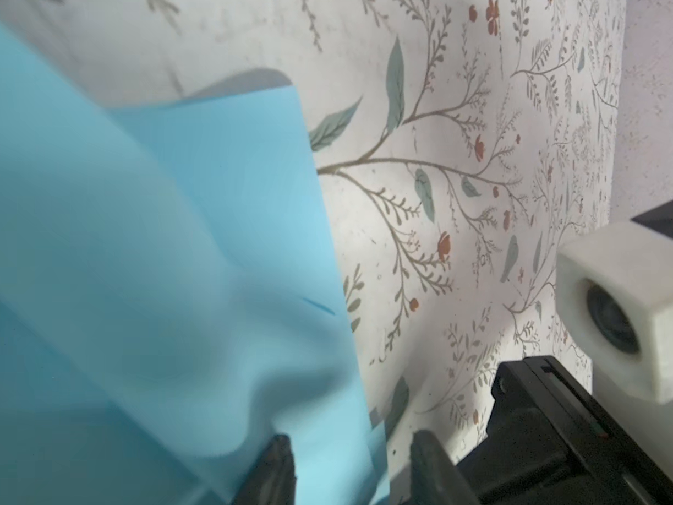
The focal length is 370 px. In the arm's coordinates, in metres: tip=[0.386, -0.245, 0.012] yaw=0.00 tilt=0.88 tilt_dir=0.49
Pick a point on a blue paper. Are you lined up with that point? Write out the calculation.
Blue paper: pixel (51, 427)
Going straight down, the gripper lands at: (311, 429)
Offset right in the image ≈ -0.056 m
Offset up in the image ≈ 0.026 m
Image right, in the arm's axes = (cos(yaw), sin(yaw)) = (cos(0.00), sin(0.00)) = (1.000, 0.000)
Image up, in the arm's axes = (-sin(yaw), cos(yaw)) = (0.000, 1.000)
Move = offset right × image right + offset up × image up = -0.056 × (1.000, 0.000) + 0.026 × (0.000, 1.000) = (-0.056, 0.026) m
Target = tip + move = (0.386, -0.245) + (-0.056, 0.026) = (0.330, -0.219) m
Length of the move = √((-0.056)² + 0.026²) = 0.062 m
Lined up (within 0.02 m)? 0.062 ≥ 0.02, so no
